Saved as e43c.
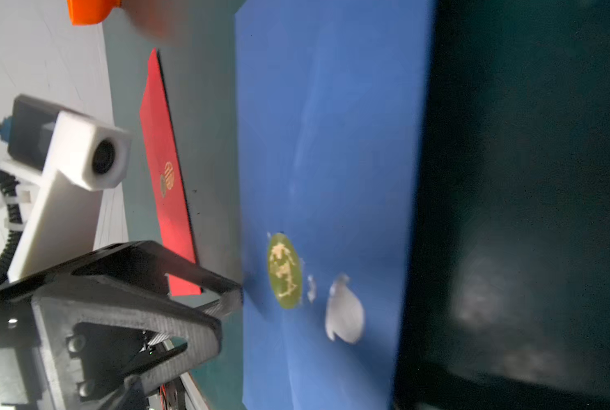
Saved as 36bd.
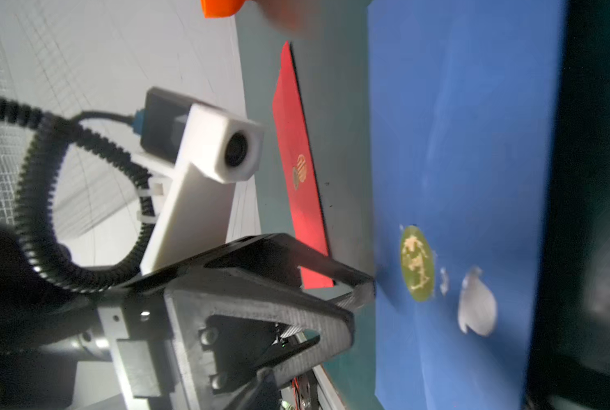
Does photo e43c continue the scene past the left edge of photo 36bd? no
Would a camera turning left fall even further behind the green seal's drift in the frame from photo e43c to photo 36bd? yes
